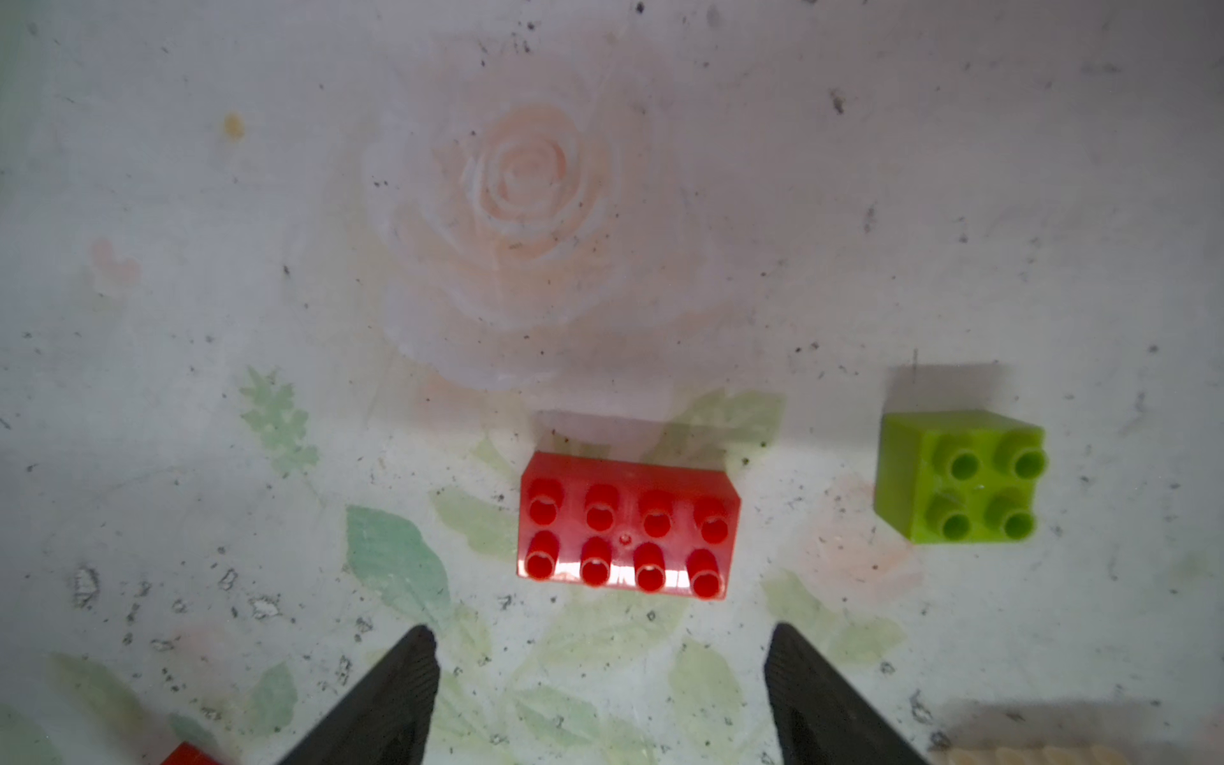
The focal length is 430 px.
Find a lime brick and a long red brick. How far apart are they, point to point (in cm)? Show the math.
Lime brick: at (960, 477), depth: about 11.6 cm
Long red brick: at (625, 526), depth: about 12.7 cm
Gap in the image plane: about 9.2 cm
Depth gap = 12.7 - 11.6 = 1.1 cm
Distance = sqrt(gap in the image plane^2 + depth gap^2) = sqrt(9.2^2 + 1.1^2) = 9.3 cm
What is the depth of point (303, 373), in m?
0.141
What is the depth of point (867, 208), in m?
0.123
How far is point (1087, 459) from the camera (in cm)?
13.5
